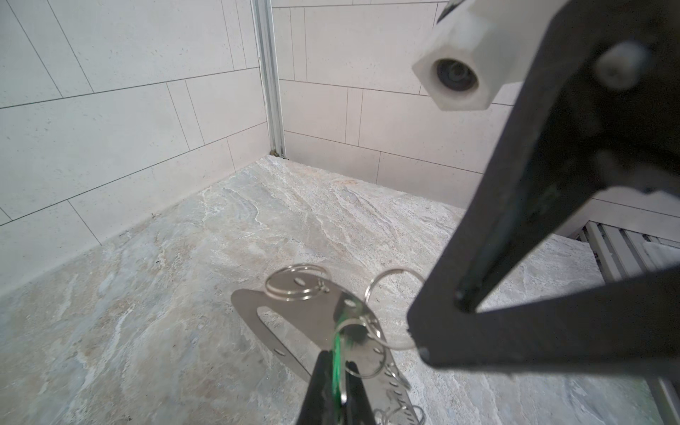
1. Guess how far the green key seen at (336, 367) is from the lens.
That's 8.5 cm.
2. From the spot at pixel (489, 281), how far is the green key seen at (336, 367)?
Somewhere around 5.7 cm.
3. Compute the depth of the spot at pixel (162, 273) in camera coordinates.
34.9 cm, roughly.
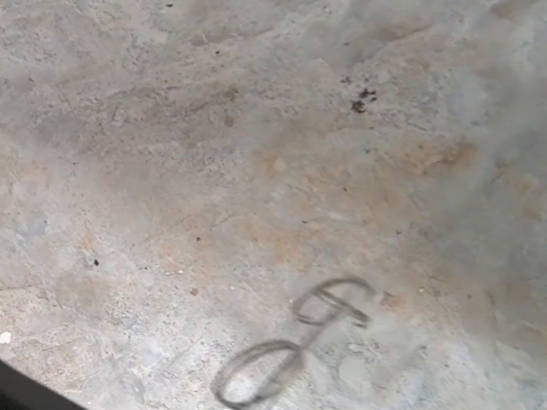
4. Guess how far the spot at pixel (405, 101) is from the lens.
That's 27.6 cm.
5. From the spot at pixel (405, 101), how far is the spot at pixel (346, 174)?
Somewhere around 3.7 cm.
6. Compute the depth of the spot at pixel (87, 391) in camera coordinates.
26.8 cm, roughly.
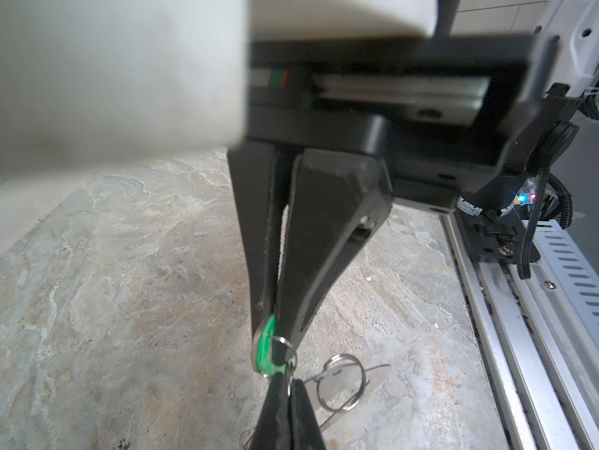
7. Guess how far the marbled tabletop seen at (90, 312) is from the lens.
That's 30.9 cm.
8. From the spot at pixel (556, 347), how far is the marbled tabletop seen at (90, 312)?
Somewhere around 52.9 cm.
9. Compute the depth of the spot at pixel (362, 291) in camera coordinates.
31.0 cm, roughly.
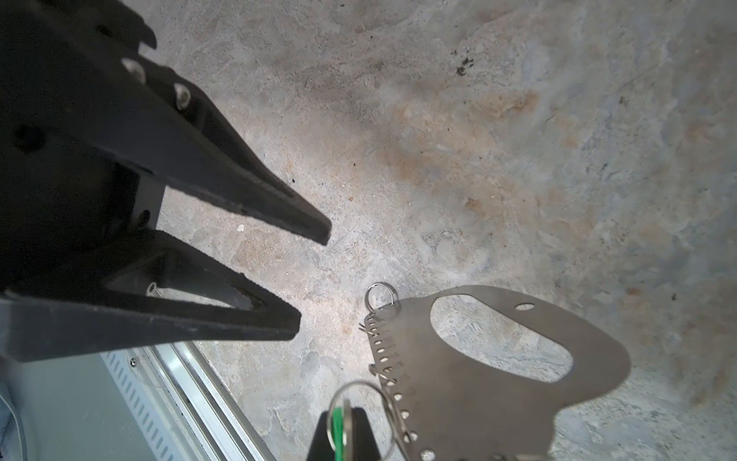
10. Guess how far the spot at pixel (601, 79) is from the lens.
That's 19.0 cm.
11. From the spot at pixel (570, 418), how far is the spot at pixel (642, 242)?
Somewhere around 9.9 cm.
12. Compute the depth of the spot at pixel (61, 320) in camera coordinates.
6.8 cm, roughly.
